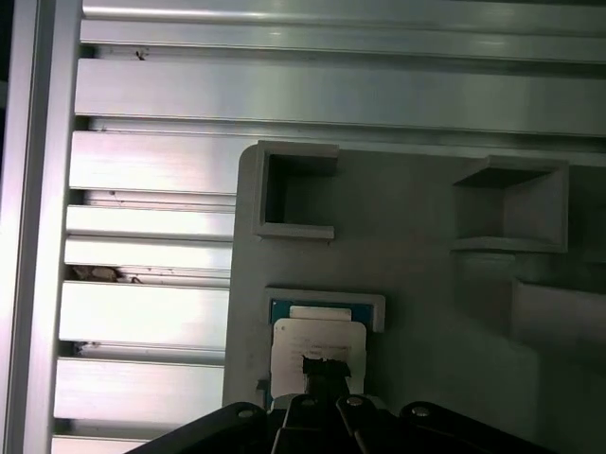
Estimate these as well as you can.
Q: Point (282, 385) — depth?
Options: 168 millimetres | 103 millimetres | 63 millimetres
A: 168 millimetres
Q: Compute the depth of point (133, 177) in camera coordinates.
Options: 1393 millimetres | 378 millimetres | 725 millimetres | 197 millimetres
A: 197 millimetres
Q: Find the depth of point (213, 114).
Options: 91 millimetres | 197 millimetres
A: 197 millimetres
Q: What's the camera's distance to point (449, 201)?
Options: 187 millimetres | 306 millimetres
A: 187 millimetres
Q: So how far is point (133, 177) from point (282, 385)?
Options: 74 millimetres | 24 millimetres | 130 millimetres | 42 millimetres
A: 130 millimetres
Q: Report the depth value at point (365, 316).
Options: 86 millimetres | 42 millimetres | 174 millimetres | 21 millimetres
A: 174 millimetres
